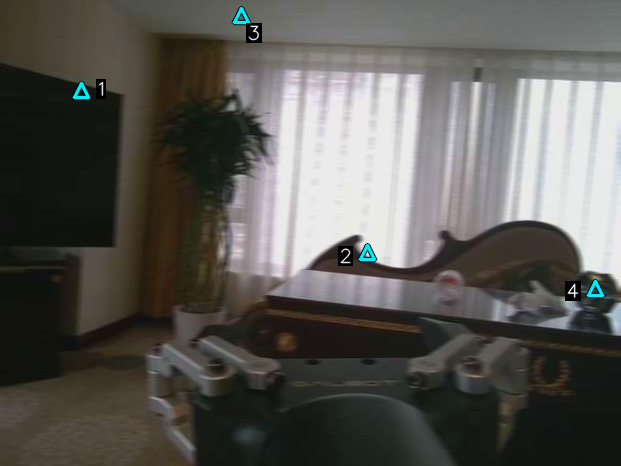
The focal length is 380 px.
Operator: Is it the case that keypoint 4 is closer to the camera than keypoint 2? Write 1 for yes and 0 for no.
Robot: 1
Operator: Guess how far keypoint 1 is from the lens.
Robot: Roughly 2.09m.
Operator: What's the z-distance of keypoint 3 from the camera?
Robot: Roughly 2.41m.
